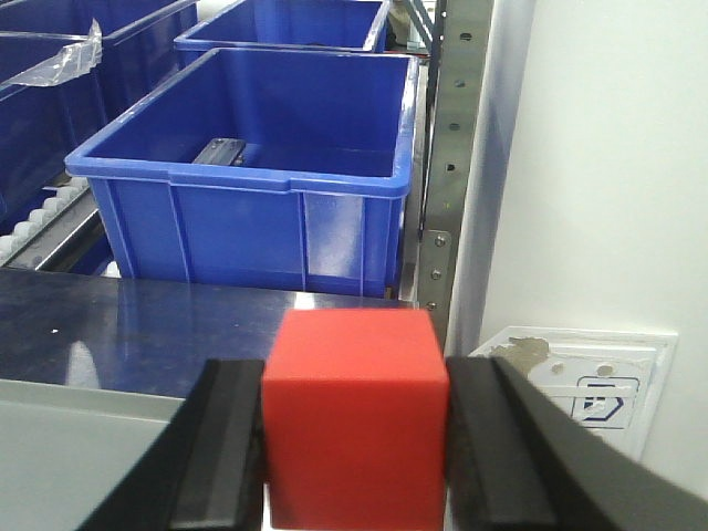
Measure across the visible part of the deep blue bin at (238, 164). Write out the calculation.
Real size ≈ 34.7 cm
Edge pixels: (74, 153), (409, 177)
Size in pixels = √((409 - 74)² + (177 - 153)²) = 336 px
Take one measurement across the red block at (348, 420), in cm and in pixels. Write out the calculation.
Real size ≈ 3.1 cm
Edge pixels: (264, 420), (445, 420)
Size in pixels = 445 - 264 = 181 px
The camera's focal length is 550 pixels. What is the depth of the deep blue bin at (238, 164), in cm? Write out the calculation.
Distance = focal length · real size / size in pixels = 550 · 34.7 / 336 = 56.8 cm
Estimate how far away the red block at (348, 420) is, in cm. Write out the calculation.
Distance = focal length · real size / size in pixels = 550 · 3.1 / 181 = 9.4 cm
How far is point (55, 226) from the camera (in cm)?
73.5
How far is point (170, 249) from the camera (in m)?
0.61
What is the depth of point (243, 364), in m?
0.11
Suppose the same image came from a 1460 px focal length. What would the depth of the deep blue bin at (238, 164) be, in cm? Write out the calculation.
Distance = focal length · real size / size in pixels = 1460 · 34.7 / 336 = 150.8 cm
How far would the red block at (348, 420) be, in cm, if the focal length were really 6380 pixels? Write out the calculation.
Distance = focal length · real size / size in pixels = 6380 · 3.1 / 181 = 109.3 cm
